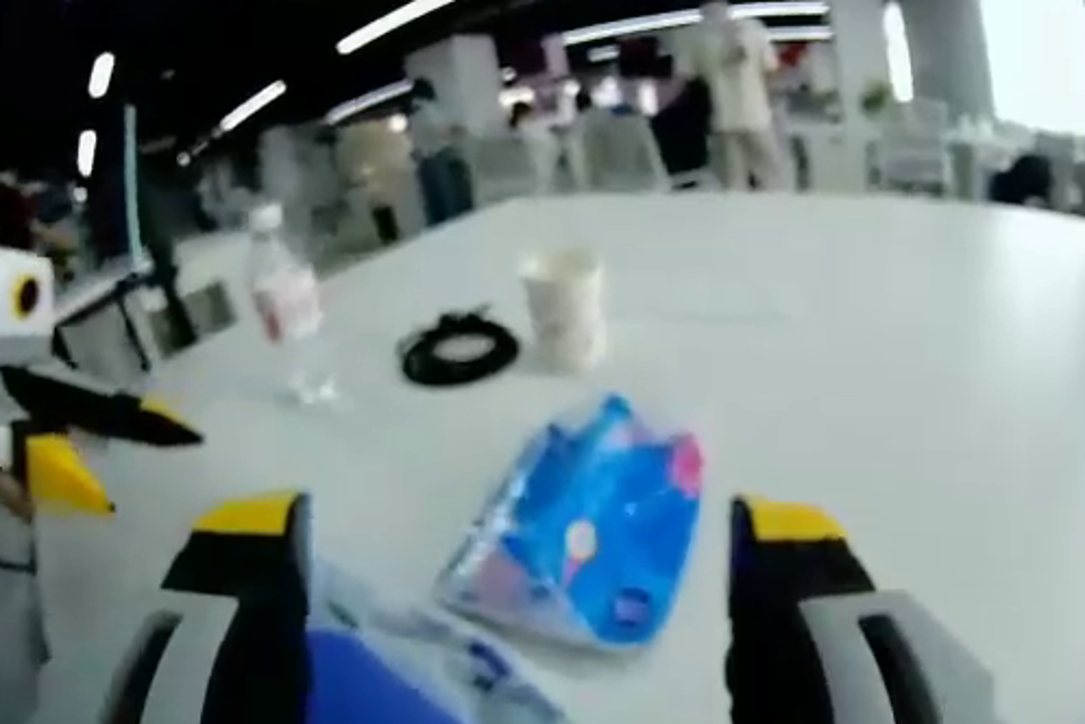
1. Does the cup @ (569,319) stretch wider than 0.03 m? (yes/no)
yes
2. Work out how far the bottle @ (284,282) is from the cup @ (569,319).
approximately 0.231 m
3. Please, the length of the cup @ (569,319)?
approximately 0.099 m
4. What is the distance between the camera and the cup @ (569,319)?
approximately 0.343 m
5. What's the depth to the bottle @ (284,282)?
approximately 0.346 m
